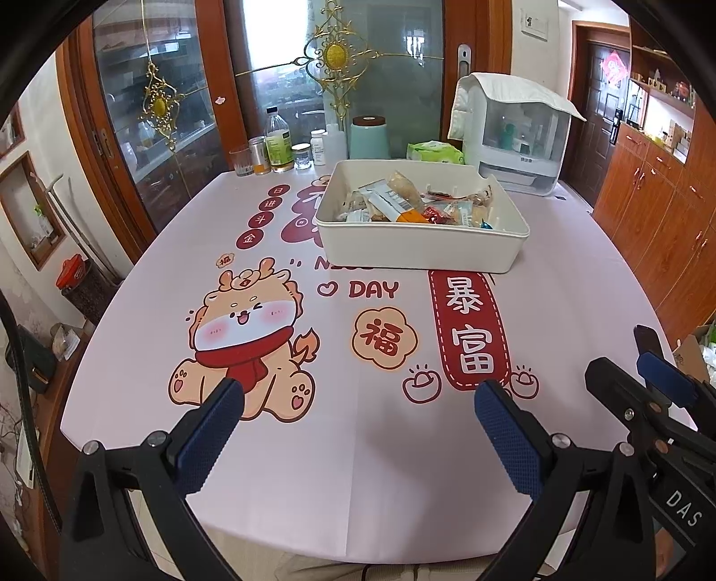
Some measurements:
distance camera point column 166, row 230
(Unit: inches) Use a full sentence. The camera sees point column 166, row 230 at a depth of 21.5 inches.
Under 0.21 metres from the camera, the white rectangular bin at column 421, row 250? nope
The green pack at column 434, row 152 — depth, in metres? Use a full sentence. The estimated depth of the green pack at column 434, row 152 from the camera is 0.580 metres.
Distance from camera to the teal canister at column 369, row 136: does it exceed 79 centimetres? nope
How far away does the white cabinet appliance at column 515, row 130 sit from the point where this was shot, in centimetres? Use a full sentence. Seen from the camera, the white cabinet appliance at column 515, row 130 lies at a depth of 45.6 centimetres.
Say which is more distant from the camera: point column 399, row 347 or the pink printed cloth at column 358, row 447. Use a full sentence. Comparing point column 399, row 347 with the pink printed cloth at column 358, row 447, the object at greater depth is point column 399, row 347.
